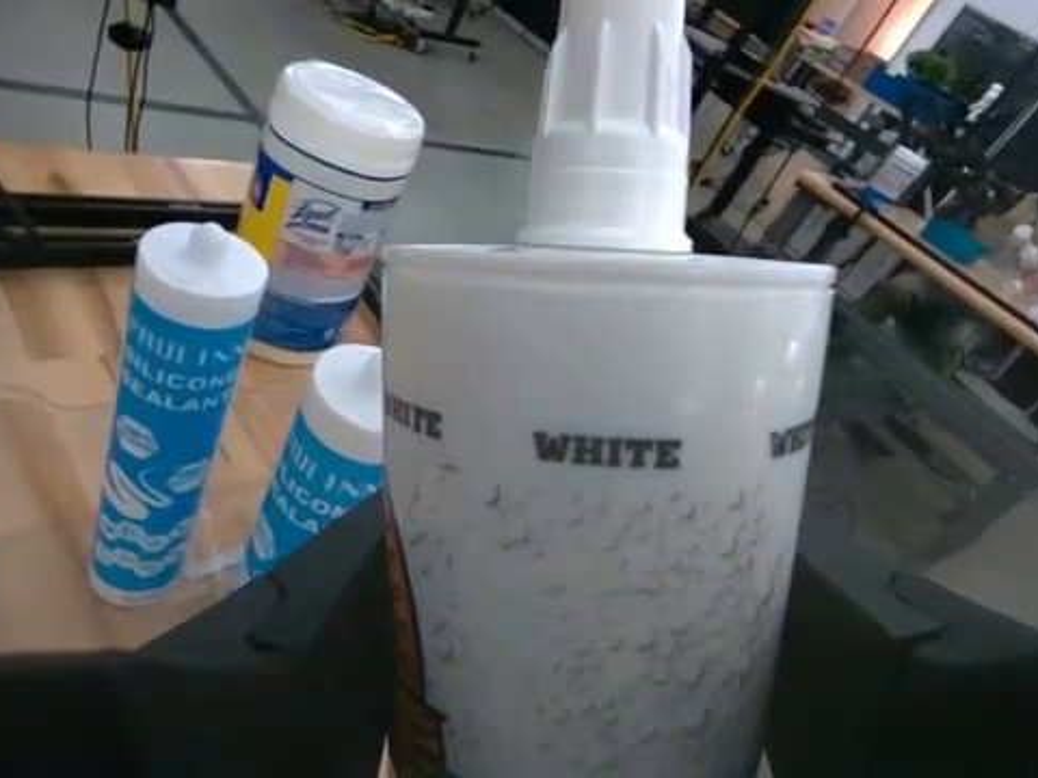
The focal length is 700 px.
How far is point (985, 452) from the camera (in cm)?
223.9
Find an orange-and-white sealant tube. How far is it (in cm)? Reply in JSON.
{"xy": [604, 567], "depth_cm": 6.6}
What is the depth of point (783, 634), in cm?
7.8
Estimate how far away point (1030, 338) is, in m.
2.06
